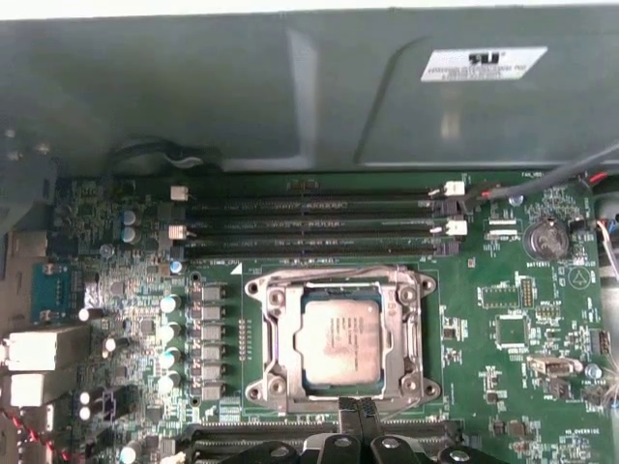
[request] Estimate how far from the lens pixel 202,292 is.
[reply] 8.1 in
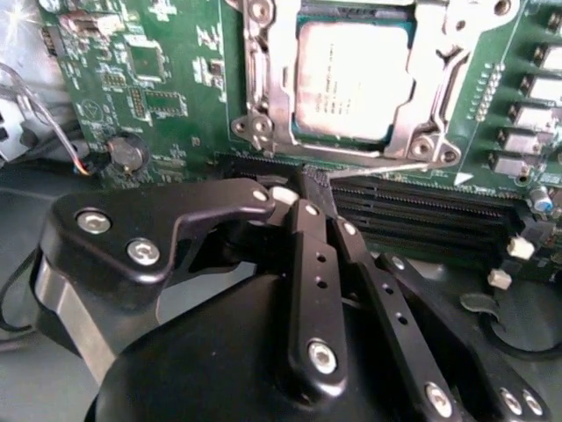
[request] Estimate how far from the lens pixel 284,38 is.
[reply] 5.1 in
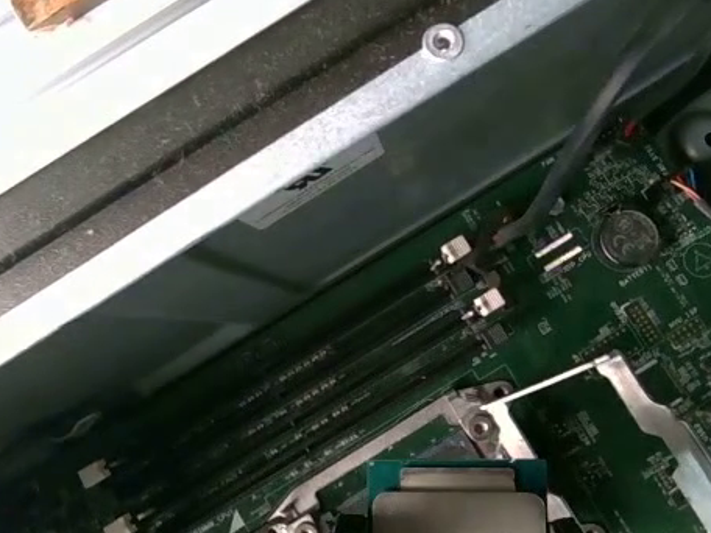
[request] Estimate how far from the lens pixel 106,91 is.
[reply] 10.5 in
